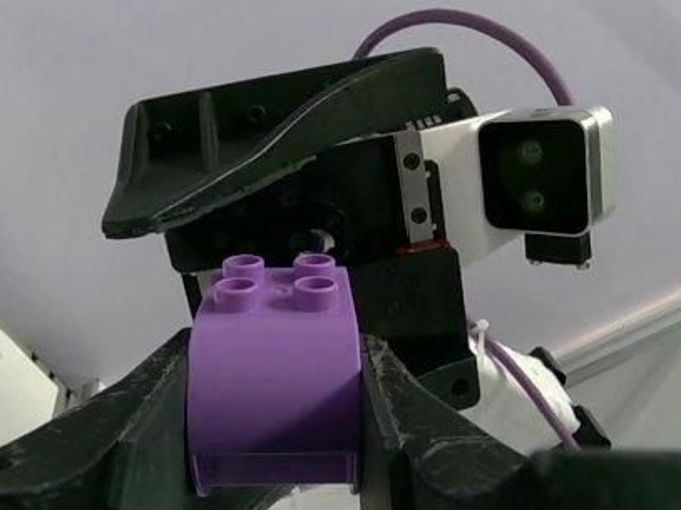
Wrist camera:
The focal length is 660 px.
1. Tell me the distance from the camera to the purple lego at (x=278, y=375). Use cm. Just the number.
11.9
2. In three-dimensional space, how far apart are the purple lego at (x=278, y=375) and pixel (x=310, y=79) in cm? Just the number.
12.3
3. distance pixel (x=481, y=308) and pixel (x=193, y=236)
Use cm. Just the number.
62.2
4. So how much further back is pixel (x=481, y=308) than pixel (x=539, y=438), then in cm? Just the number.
35.7
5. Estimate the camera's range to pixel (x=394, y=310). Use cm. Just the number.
24.5
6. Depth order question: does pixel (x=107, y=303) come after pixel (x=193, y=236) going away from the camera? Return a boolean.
true
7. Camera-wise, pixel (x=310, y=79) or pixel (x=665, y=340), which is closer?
pixel (x=310, y=79)
